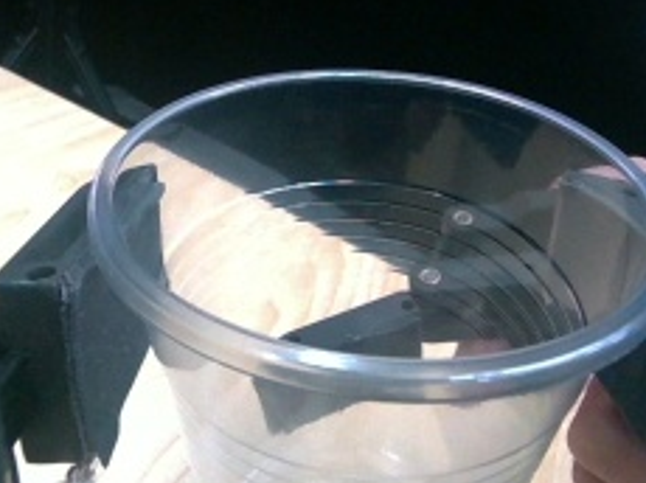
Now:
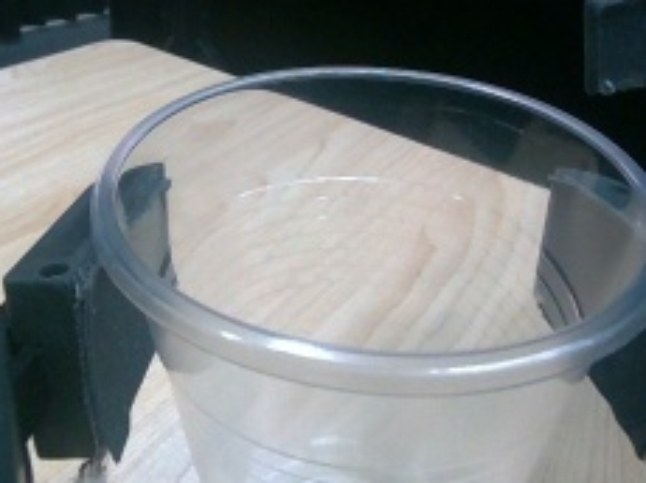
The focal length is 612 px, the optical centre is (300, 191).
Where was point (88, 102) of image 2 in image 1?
out of view
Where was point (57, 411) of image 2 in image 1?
on the gripper
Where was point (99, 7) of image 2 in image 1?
out of view
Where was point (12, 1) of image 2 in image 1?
out of view
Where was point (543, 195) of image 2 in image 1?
moved
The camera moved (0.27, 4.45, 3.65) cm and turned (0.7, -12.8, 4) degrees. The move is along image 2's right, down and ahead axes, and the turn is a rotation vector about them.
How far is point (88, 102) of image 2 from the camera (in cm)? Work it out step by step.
Same point in image 1: out of view, so can't triangulate
Depth ≈ 42.5 cm
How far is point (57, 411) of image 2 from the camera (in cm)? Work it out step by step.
Same point in image 1: it moves with the camera, so can't triangulate
Depth ≈ 7.1 cm
